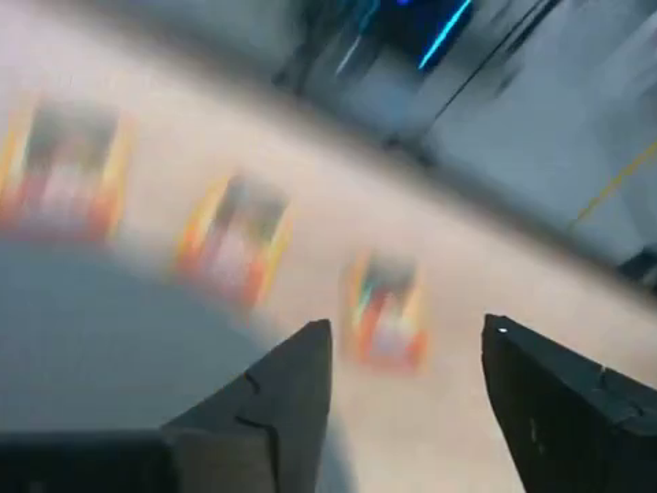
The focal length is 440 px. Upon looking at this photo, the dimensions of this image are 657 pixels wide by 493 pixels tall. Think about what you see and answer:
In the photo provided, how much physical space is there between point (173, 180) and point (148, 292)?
0.083 m

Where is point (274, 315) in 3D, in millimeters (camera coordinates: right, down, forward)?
(-34, 44, 285)

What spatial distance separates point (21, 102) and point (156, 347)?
17.7cm

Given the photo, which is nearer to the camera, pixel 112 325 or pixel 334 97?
pixel 112 325

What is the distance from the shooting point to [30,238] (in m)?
0.248

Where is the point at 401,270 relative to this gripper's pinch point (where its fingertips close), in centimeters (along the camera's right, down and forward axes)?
(4.0, -0.1, 23.9)

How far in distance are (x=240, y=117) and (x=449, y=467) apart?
29.9 centimetres

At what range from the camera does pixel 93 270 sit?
25.3 centimetres

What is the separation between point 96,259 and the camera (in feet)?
0.842

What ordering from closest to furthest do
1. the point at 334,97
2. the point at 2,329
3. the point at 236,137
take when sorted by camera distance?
the point at 2,329, the point at 236,137, the point at 334,97

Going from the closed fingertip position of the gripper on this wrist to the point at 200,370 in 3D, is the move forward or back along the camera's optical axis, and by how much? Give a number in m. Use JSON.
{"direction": "forward", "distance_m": 0.141}

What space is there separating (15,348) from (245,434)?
0.216 metres

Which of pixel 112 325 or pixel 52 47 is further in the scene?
pixel 52 47

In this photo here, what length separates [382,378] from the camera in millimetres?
294

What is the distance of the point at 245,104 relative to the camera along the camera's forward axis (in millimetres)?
368

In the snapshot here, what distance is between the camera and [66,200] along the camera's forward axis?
0.267 meters

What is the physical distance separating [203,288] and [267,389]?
0.215 m

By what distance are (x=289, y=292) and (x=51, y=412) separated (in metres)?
0.141

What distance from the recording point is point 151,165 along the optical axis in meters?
0.302

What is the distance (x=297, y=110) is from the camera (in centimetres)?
39.1

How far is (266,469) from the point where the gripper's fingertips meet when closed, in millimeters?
57

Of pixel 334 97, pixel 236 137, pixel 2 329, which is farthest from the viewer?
pixel 334 97

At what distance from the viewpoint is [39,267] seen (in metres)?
0.243

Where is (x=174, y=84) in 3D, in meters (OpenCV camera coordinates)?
(-0.116, -0.123, 0.347)

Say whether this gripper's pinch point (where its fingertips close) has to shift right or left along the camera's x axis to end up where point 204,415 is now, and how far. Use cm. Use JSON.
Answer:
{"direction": "left", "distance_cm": 3.6}

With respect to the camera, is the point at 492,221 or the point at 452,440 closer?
the point at 452,440

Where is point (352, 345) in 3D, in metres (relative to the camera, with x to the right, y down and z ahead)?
(0.017, 0.067, 0.297)
